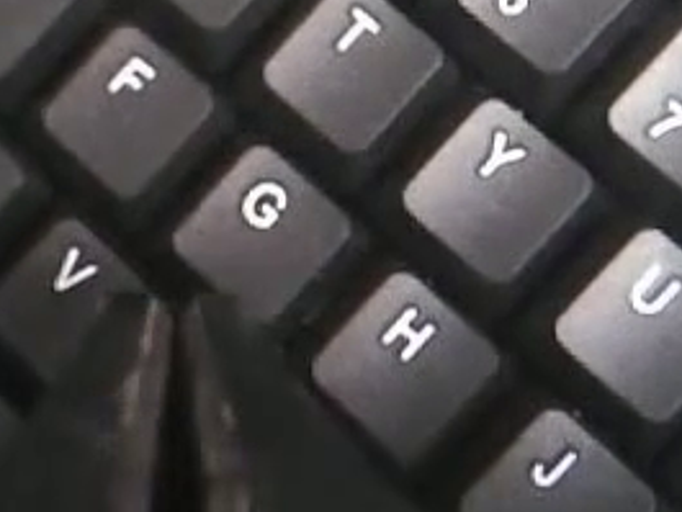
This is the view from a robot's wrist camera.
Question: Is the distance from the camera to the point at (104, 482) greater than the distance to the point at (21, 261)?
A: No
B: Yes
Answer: A

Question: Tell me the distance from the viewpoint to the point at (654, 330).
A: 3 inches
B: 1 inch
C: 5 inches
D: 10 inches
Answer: C

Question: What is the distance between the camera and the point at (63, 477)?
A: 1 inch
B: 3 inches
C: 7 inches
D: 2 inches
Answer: B

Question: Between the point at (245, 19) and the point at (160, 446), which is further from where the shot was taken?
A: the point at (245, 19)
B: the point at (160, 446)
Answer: A

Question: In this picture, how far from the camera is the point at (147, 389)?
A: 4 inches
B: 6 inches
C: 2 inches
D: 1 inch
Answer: A

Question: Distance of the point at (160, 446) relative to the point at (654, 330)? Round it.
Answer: 2 inches

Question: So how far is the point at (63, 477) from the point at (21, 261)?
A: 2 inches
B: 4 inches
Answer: A

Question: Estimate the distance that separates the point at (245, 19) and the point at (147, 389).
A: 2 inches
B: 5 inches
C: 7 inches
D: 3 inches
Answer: A

